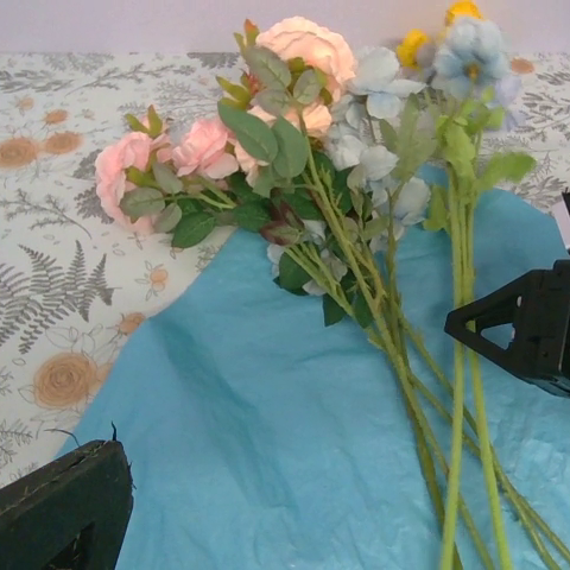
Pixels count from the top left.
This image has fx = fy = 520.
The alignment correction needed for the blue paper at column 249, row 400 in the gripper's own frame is 8.1 centimetres to the left and 14.8 centimetres down.
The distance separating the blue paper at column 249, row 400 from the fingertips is 26.9 centimetres.
